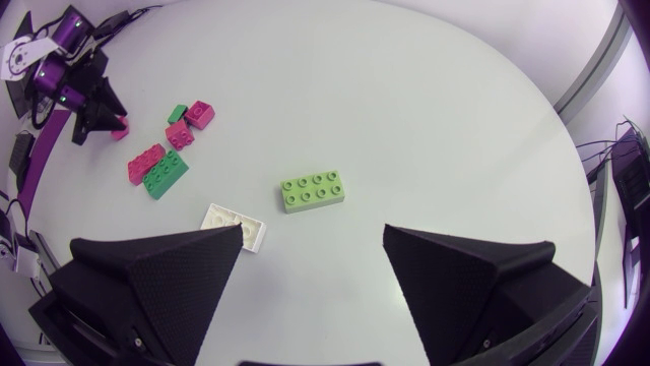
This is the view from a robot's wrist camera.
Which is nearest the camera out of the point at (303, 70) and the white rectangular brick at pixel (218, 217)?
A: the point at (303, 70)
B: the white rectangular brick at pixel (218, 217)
B: the white rectangular brick at pixel (218, 217)
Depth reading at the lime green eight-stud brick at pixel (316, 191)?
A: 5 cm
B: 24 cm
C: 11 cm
B: 24 cm
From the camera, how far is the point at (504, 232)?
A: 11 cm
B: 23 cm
B: 23 cm
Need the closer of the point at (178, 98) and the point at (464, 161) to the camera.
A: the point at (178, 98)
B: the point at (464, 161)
B: the point at (464, 161)
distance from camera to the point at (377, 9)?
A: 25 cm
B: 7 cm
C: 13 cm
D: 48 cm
D: 48 cm
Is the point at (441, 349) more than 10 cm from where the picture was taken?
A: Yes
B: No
B: No
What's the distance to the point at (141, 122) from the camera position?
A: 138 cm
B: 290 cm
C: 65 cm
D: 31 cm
D: 31 cm
